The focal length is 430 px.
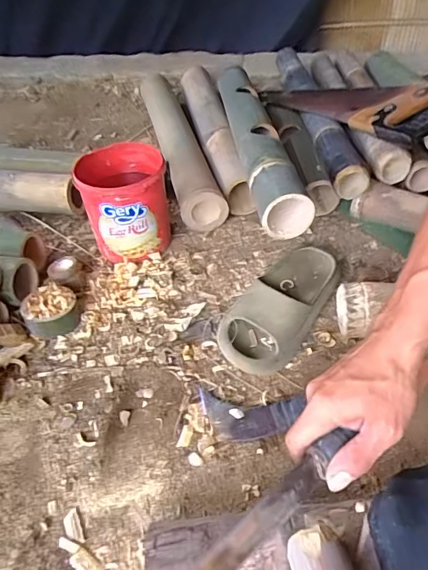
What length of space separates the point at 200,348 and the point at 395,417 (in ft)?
1.032

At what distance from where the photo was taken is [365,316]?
551mm

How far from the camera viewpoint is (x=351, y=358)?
13.75 inches

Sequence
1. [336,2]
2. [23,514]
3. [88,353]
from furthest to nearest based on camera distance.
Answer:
1. [336,2]
2. [88,353]
3. [23,514]

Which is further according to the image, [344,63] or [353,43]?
[353,43]

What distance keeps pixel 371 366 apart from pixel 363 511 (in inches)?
6.12

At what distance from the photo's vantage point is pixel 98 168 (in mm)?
734

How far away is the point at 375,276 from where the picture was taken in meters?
0.688

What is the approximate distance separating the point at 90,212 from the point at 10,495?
40.9cm

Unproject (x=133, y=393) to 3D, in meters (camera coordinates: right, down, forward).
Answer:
(-0.103, 0.139, 0.554)

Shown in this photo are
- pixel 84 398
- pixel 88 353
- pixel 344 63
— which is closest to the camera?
pixel 84 398

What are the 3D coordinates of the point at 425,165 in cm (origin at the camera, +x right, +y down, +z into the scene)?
(35.5, -20.1, 72.5)

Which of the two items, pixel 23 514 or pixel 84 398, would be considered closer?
pixel 23 514

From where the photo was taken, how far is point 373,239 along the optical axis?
2.460 feet

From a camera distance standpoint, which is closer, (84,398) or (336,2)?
(84,398)

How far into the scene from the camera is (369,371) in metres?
0.332

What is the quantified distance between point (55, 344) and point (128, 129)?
0.698 metres

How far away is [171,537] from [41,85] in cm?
131.2

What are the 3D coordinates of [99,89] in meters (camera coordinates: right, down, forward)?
(-0.337, -0.578, 1.277)

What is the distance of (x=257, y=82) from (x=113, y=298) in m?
0.888

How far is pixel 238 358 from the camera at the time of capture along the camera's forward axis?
0.554 meters

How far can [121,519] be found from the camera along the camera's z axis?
449mm

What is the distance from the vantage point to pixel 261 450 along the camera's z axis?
48.6 cm
